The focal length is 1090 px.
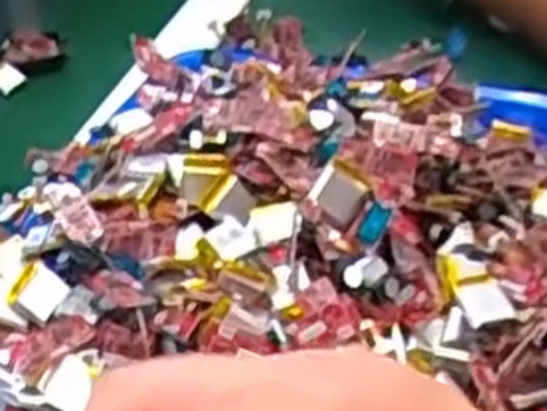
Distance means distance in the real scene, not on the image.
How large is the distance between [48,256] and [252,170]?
9.0 centimetres

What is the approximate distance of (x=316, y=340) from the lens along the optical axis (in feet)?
1.289

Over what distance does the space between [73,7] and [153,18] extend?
0.113 meters

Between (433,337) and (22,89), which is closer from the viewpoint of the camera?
(433,337)

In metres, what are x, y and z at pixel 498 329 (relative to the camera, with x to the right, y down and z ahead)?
(0.081, 0.046, 0.413)

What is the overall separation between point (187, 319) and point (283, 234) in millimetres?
65

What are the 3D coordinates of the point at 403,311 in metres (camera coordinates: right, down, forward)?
(0.047, 0.040, 0.414)

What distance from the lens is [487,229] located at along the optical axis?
449mm

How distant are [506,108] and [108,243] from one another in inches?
9.46

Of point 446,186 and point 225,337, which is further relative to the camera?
point 446,186

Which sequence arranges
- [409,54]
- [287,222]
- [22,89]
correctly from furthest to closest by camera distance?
[22,89] > [409,54] > [287,222]

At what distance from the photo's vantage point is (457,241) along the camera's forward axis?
433 millimetres

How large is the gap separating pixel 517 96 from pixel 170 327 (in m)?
0.267

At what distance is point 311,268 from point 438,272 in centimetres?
4.9

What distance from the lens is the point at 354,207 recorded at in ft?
1.391

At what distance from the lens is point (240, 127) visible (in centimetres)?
45.1

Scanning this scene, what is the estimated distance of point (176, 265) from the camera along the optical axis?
42.6 centimetres

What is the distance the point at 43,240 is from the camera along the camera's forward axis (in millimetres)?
441

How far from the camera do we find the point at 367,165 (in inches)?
16.99

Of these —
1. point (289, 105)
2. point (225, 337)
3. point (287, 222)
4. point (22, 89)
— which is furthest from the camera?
point (22, 89)

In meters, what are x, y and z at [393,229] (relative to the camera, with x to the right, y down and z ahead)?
(0.044, 0.009, 0.415)

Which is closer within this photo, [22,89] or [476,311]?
[476,311]

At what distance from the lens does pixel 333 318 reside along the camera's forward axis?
39.2 centimetres
